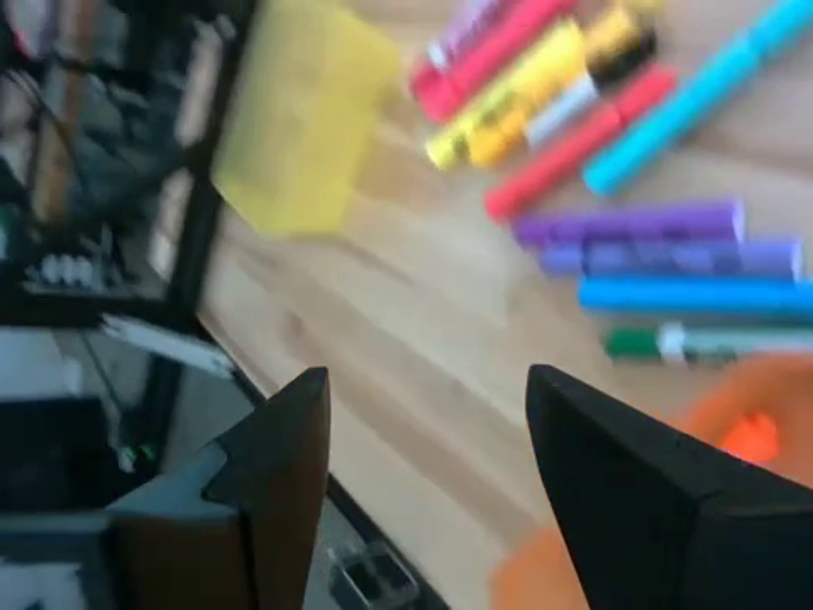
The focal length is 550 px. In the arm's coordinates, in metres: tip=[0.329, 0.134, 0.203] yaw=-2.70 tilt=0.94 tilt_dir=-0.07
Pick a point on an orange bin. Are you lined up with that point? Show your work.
Orange bin: pixel (786, 414)
Spot straight below the gripper: (762, 359)
Error right in the picture ~ 0.006 m
Error up in the picture ~ -0.023 m
Picture right, in the arm's axes = (cos(yaw), sin(yaw)) = (cos(-2.70), sin(-2.70)) = (-0.904, -0.427)
Picture up, in the arm's axes = (-sin(yaw), cos(yaw)) = (0.427, -0.904)
Move = error right * picture right + error up * picture up = 0.006 * (-0.904, -0.427) + (-0.023) * (0.427, -0.904) = (-0.015, 0.018) m
New position = tip + move = (0.329, 0.134) + (-0.015, 0.018) = (0.314, 0.152) m
Length of the move = sqrt((-0.015)**2 + 0.018**2) = 0.023 m
Lined up (within 0.02 m)? 0.023 >= 0.02, so no
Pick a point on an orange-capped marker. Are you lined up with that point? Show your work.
Orange-capped marker: pixel (613, 116)
Spot straight below the gripper: (762, 359)
Error right in the picture ~ -0.064 m
Error up in the picture ~ 0.127 m
Picture right, in the arm's axes = (cos(yaw), sin(yaw)) = (cos(-2.70), sin(-2.70)) = (-0.904, -0.427)
Picture up, in the arm's axes = (-sin(yaw), cos(yaw)) = (0.427, -0.904)
Move = error right * picture right + error up * picture up = -0.064 * (-0.904, -0.427) + 0.127 * (0.427, -0.904) = (0.112, -0.087) m
New position = tip + move = (0.329, 0.134) + (0.112, -0.087) = (0.441, 0.047) m
Length of the move = sqrt(0.112**2 + (-0.087)**2) = 0.142 m
Lined up (within 0.02 m)? 0.142 >= 0.02, so no
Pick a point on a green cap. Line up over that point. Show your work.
Green cap: pixel (629, 341)
Spot straight below the gripper: (762, 359)
Error right in the picture ~ -0.057 m
Error up in the picture ~ 0.007 m
Picture right, in the arm's axes = (cos(yaw), sin(yaw)) = (cos(-2.70), sin(-2.70)) = (-0.904, -0.427)
Picture up, in the arm's axes = (-sin(yaw), cos(yaw)) = (0.427, -0.904)
Move = error right * picture right + error up * picture up = -0.057 * (-0.904, -0.427) + 0.007 * (0.427, -0.904) = (0.055, 0.018) m
New position = tip + move = (0.329, 0.134) + (0.055, 0.018) = (0.384, 0.152) m
Length of the move = sqrt(0.055**2 + 0.018**2) = 0.058 m
Already lined up (within 0.02 m)? 0.058 >= 0.02, so no
